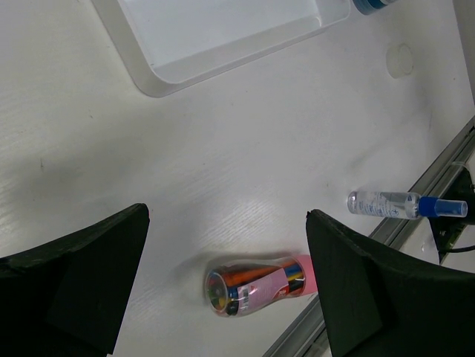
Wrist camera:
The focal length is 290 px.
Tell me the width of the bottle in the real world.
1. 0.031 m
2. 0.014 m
1
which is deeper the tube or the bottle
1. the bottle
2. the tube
1
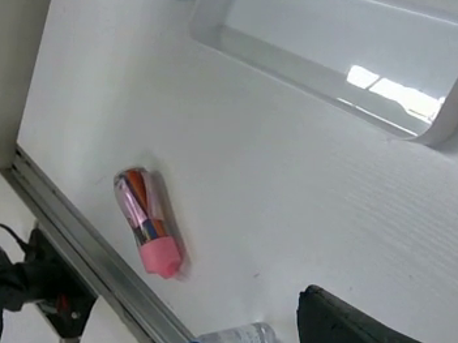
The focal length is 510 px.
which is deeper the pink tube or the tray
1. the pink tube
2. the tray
1
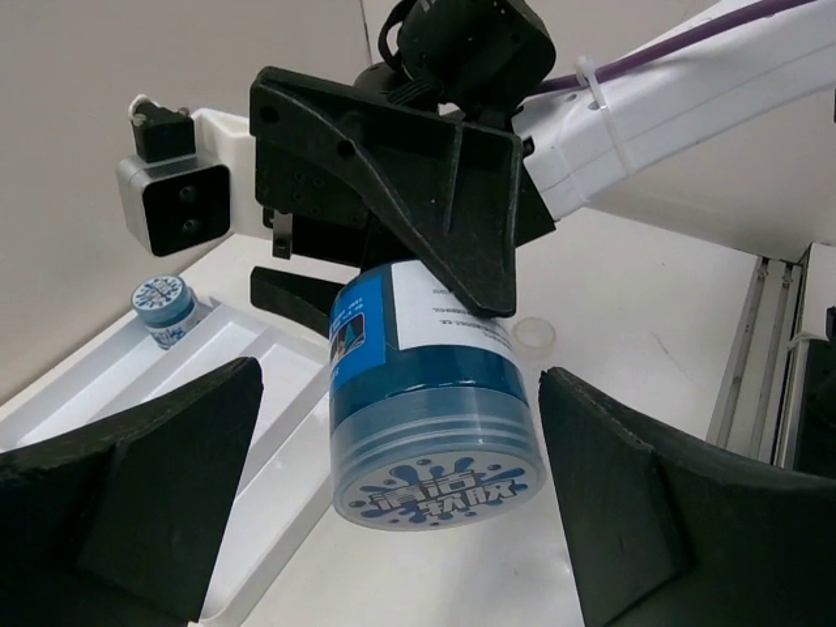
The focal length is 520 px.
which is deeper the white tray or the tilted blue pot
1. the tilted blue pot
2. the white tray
2
